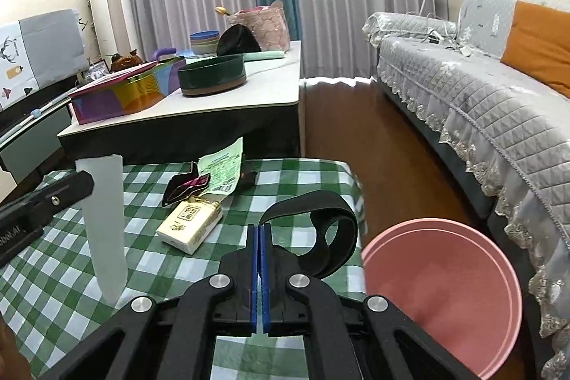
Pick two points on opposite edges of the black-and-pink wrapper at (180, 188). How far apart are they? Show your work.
True size ≈ 7.0 cm
Endpoints: (160, 203), (200, 175)
Size in the image = √((200 − 160)² + (203 − 175)²) = 49 px
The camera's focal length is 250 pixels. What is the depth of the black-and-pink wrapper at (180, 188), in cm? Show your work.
Distance from the camera = focal length × true size ÷ size in the image = 250 × 7.0 ÷ 49 = 35.7 cm
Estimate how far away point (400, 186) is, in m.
0.765
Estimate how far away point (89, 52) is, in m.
1.576
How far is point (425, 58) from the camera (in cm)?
76.9
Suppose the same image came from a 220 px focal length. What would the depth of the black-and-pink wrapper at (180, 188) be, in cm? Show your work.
Distance from the camera = focal length × true size ÷ size in the image = 220 × 7.0 ÷ 49 = 31.4 cm
